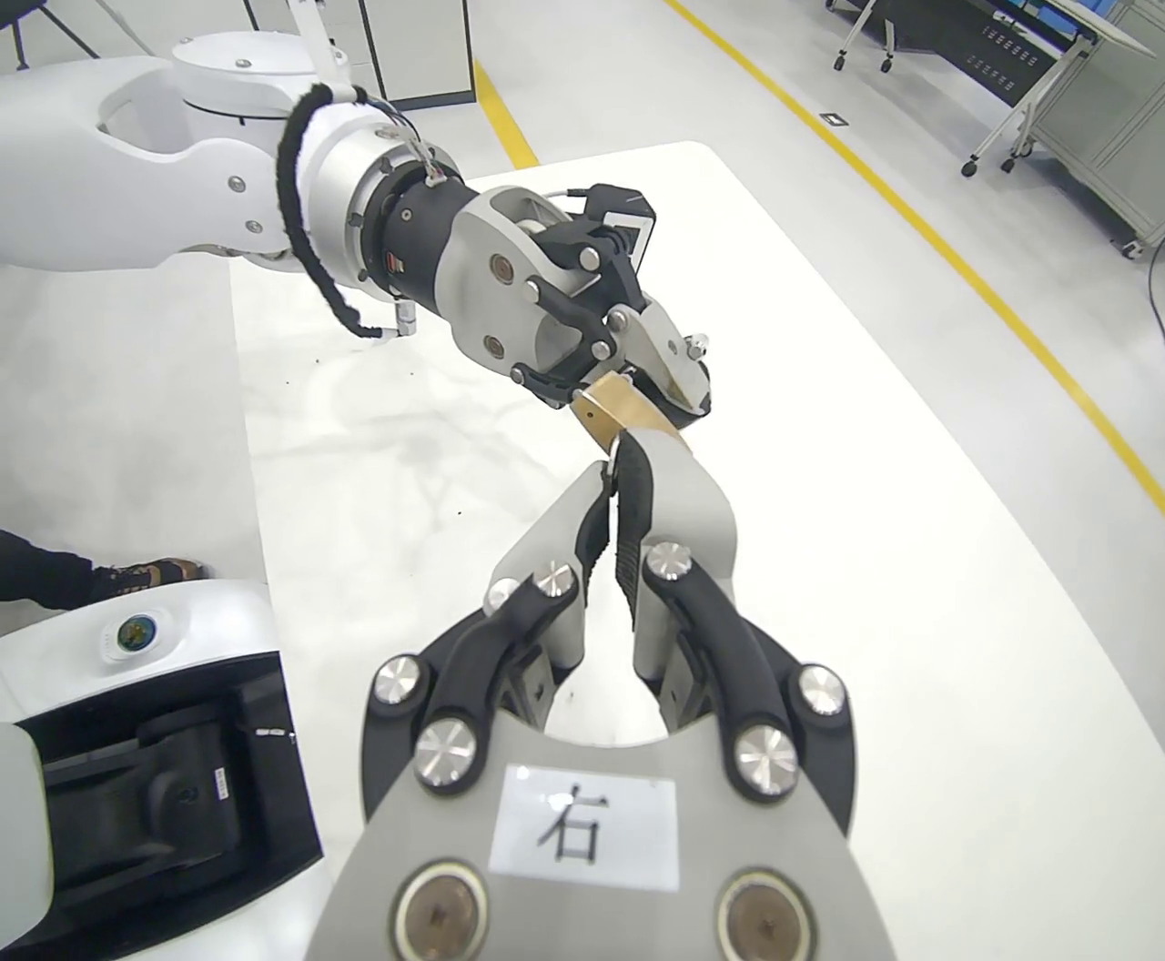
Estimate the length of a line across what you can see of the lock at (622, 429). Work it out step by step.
Real size ≈ 2.5 cm
Edge pixels: (602, 449), (652, 402)
Size in pixels = sqrt((652 - 602)^2 + (449 - 402)^2) = 69 px
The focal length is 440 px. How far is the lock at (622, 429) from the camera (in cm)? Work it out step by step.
Distance from the camera = focal length * real size / size in pixels = 440 * 2.5 / 69 = 15.9 cm
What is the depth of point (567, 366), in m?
0.186
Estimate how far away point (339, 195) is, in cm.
17.2
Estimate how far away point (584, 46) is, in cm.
233.9
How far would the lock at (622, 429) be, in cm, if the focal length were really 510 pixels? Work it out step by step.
Distance from the camera = focal length * real size / size in pixels = 510 * 2.5 / 69 = 18.5 cm
